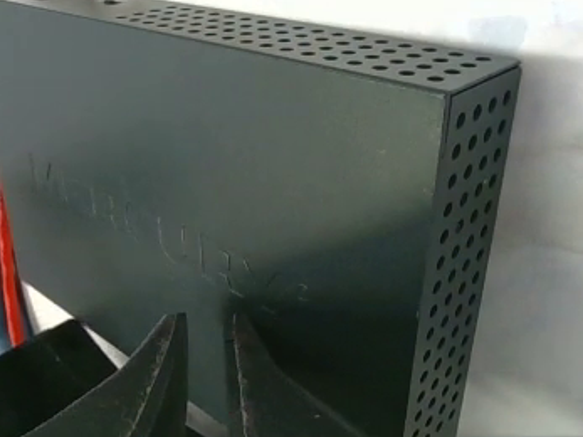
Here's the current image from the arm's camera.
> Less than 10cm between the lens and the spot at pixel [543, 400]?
no
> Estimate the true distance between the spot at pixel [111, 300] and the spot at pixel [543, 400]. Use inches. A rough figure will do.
about 4in
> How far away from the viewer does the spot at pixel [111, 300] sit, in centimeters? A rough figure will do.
about 18cm
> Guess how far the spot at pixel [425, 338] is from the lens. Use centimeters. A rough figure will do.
about 12cm
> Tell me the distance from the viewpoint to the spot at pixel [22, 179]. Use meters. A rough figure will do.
about 0.20m
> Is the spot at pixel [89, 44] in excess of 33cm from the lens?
no
